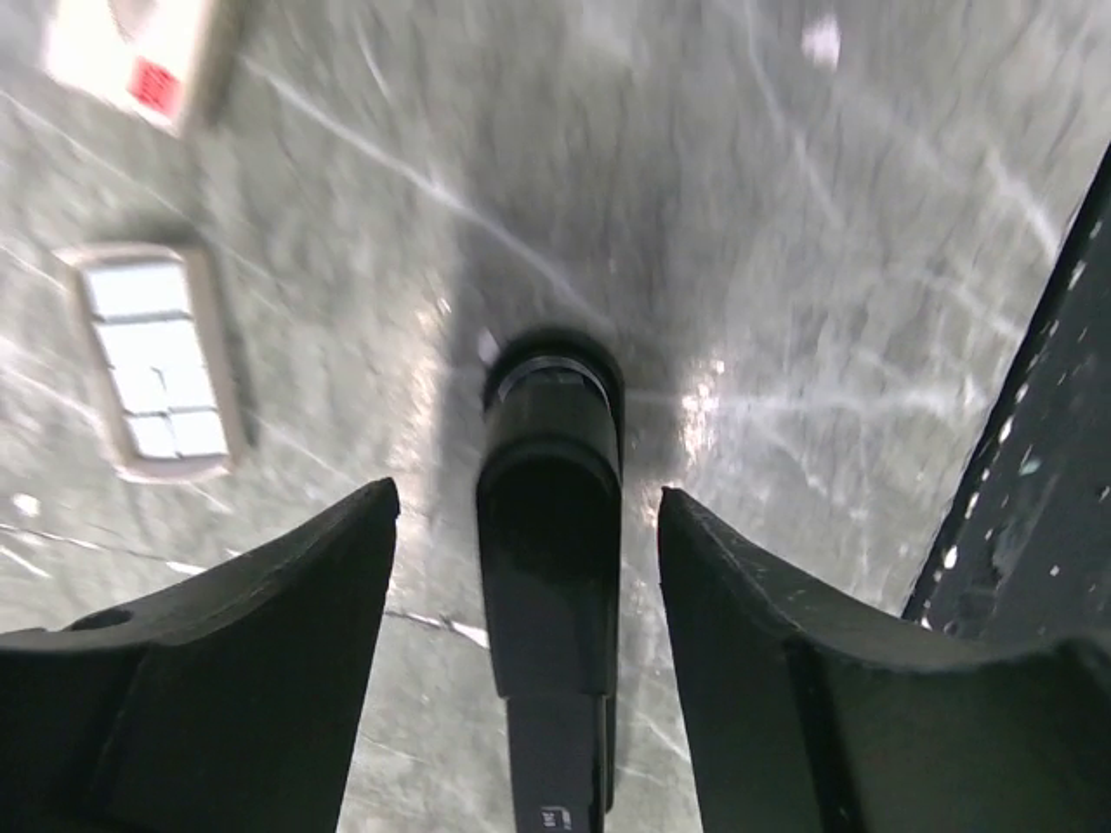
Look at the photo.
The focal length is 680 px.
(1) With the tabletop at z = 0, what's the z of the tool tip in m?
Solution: about 0.037m
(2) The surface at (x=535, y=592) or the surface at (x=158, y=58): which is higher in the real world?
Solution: the surface at (x=535, y=592)
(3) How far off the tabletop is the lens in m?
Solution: about 0.175m
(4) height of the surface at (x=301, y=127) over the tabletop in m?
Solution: about 0.000m
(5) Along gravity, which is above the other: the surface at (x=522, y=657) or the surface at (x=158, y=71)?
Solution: the surface at (x=522, y=657)
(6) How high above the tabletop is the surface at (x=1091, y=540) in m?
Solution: about 0.000m
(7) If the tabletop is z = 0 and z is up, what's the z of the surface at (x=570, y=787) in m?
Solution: about 0.049m
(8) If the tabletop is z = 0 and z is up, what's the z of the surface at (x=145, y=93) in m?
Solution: about 0.016m
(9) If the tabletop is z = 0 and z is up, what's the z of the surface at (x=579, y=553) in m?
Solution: about 0.057m
